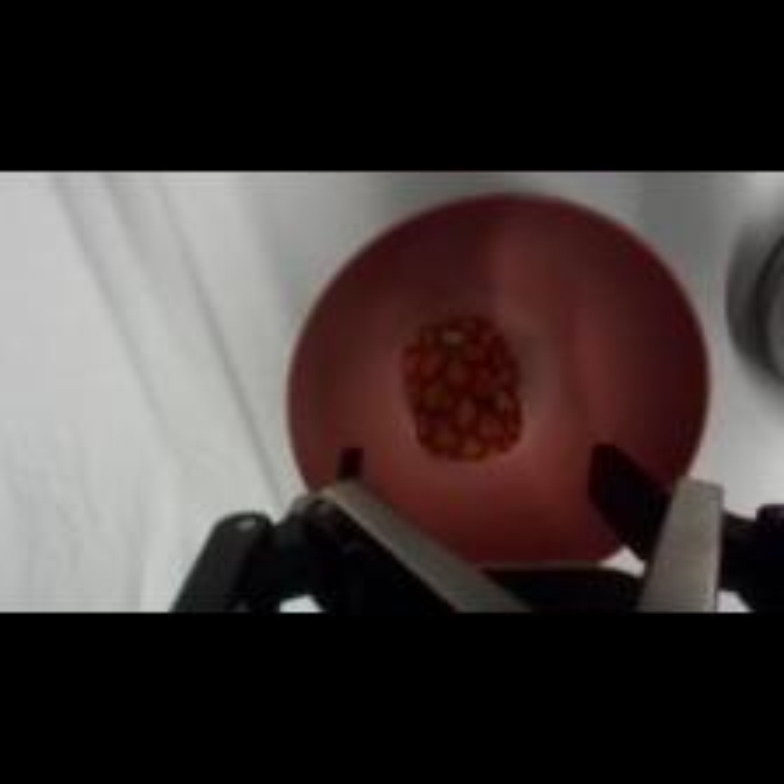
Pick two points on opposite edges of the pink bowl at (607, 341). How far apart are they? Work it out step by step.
True size ≈ 16.6 cm
Opposite edges: (327, 293), (690, 459)
Size in pixels = sqrt((690 - 327)^2 + (459 - 293)^2) = 399 px
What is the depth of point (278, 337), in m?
0.230
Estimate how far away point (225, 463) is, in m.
0.251
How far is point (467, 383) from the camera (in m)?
0.188
